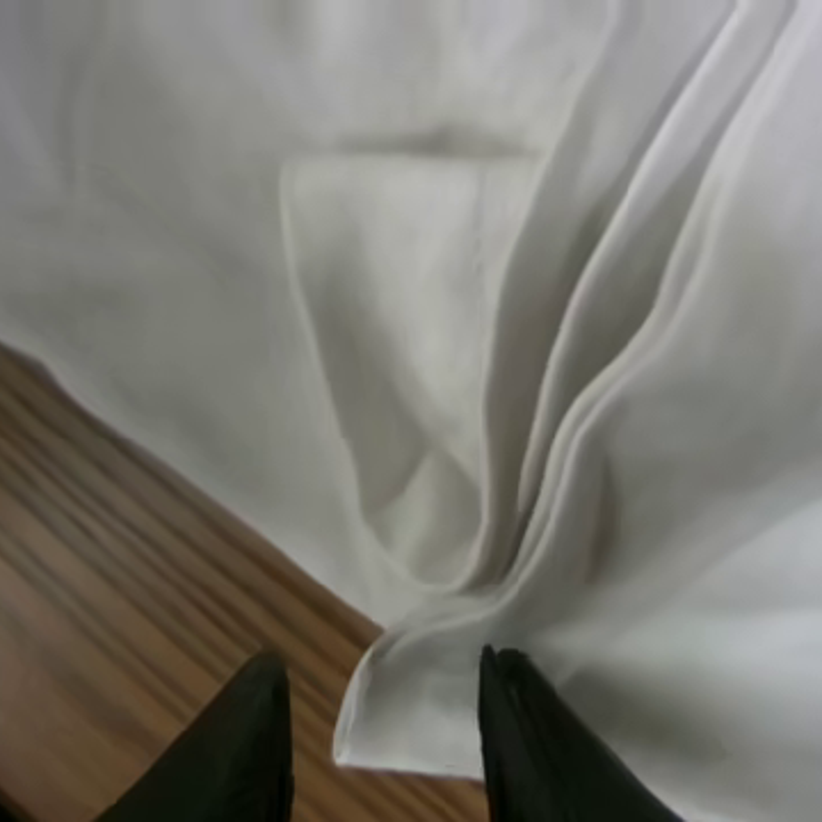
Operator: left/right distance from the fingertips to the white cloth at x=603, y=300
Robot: Right: 25 mm.
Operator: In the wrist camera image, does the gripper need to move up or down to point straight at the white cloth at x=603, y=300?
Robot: Up.
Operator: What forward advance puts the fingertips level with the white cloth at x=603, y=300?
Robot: About 16 mm.
